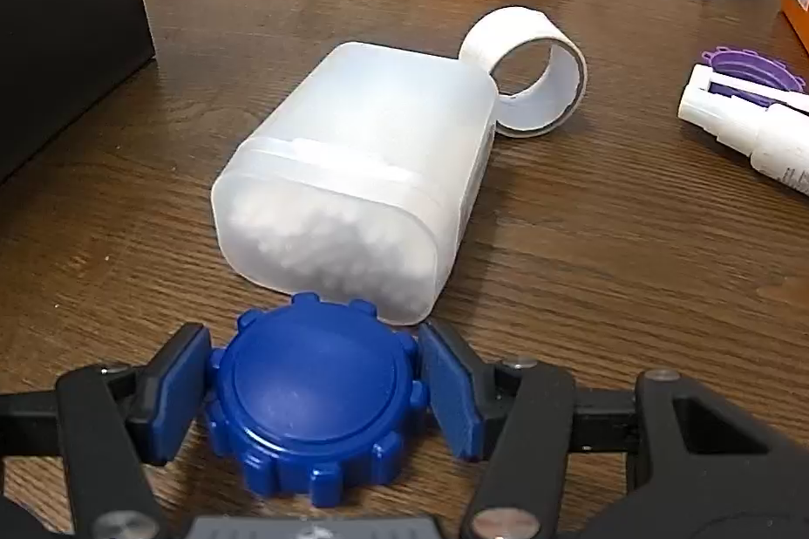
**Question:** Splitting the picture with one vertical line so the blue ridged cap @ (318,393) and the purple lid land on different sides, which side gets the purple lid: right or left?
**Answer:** right

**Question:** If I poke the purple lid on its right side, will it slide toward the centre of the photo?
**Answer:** yes

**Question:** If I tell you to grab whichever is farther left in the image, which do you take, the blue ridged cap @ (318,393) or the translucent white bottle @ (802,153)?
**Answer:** the blue ridged cap

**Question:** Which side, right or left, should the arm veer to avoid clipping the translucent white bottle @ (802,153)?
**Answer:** left

